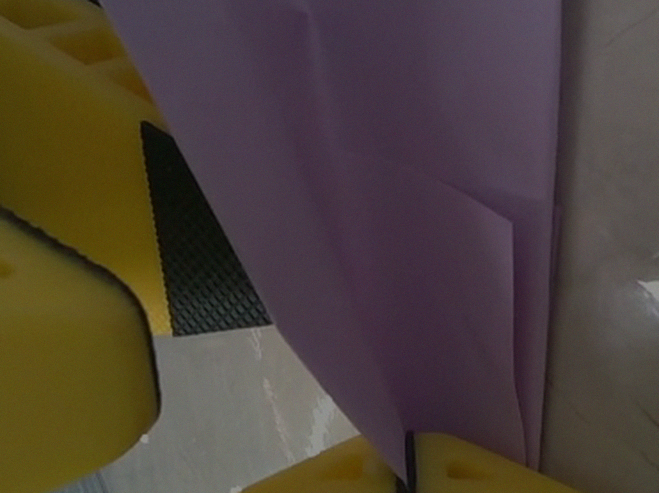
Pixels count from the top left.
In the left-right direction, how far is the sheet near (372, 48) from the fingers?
Left: 0.4cm
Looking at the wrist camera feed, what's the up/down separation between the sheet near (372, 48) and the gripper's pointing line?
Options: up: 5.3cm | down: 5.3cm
up: 5.3cm
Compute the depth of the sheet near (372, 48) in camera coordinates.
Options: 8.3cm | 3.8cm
8.3cm
